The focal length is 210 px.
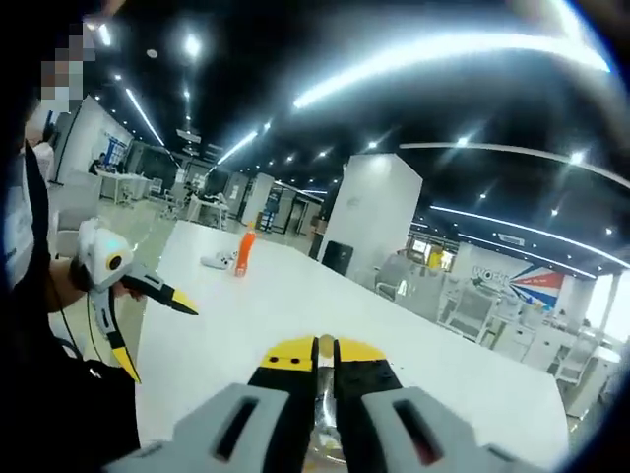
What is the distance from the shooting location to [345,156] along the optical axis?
419.8cm

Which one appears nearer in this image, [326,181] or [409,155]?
[409,155]

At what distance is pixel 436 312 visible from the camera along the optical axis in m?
1.840

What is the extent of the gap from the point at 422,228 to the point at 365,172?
3616 mm

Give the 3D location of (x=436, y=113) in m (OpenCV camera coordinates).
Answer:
(1.440, -1.582, 2.040)

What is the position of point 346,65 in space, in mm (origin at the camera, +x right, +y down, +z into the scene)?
(265, -2006, 1809)

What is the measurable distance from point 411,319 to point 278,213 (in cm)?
519.5

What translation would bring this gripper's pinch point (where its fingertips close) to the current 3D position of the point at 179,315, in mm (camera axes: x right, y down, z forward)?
(-357, 133, 255)

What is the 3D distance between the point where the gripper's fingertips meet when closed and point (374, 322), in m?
0.747

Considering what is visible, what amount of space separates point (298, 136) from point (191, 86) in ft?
8.438

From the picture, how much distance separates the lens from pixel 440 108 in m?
1.923

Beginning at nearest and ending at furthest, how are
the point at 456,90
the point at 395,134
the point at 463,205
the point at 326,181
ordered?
1. the point at 456,90
2. the point at 395,134
3. the point at 463,205
4. the point at 326,181

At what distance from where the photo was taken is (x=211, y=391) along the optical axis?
8.96 inches

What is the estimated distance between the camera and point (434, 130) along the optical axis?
2371mm

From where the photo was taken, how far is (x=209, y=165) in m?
6.147

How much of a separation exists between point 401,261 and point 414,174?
1961 millimetres

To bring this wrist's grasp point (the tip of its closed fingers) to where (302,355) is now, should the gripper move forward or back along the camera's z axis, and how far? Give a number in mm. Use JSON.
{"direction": "back", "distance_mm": 47}

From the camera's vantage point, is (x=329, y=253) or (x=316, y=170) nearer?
(x=329, y=253)

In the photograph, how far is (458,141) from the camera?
6.866ft

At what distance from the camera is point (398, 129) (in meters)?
2.714

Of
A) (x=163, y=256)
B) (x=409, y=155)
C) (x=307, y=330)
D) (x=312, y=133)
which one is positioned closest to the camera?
(x=307, y=330)

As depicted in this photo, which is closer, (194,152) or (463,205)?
(463,205)

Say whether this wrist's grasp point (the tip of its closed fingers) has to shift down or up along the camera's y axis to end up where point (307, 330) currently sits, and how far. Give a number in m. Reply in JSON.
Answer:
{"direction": "down", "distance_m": 0.221}

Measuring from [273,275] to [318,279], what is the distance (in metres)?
0.315

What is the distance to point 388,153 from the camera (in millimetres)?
3228

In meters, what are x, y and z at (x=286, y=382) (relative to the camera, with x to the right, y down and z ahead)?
(-0.014, 0.053, 0.062)

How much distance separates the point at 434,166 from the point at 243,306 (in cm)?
382.4
